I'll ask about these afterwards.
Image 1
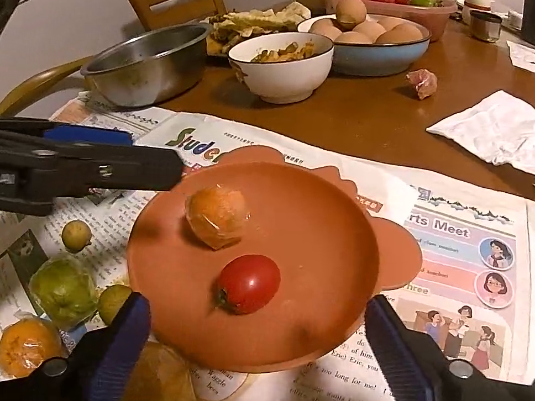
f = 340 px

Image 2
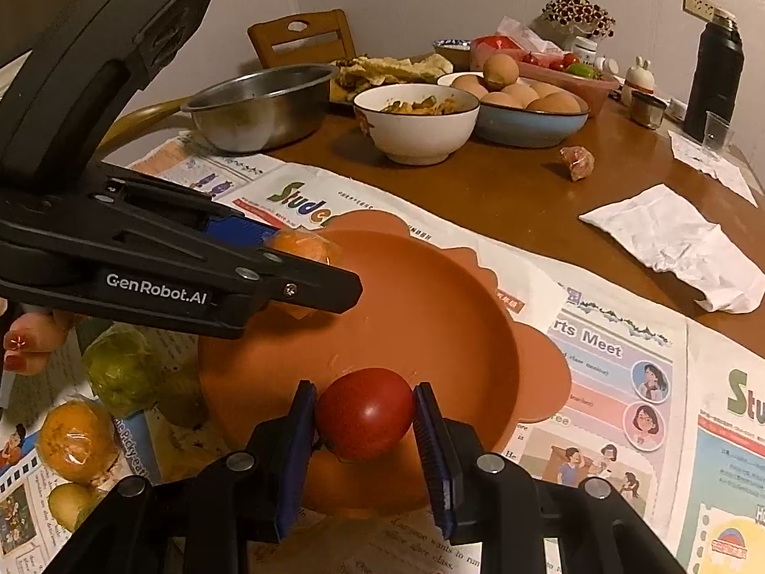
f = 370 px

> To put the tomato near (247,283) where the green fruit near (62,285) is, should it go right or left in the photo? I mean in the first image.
left
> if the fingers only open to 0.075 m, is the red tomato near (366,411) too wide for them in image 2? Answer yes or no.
No.
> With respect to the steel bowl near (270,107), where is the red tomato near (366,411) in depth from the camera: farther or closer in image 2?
closer
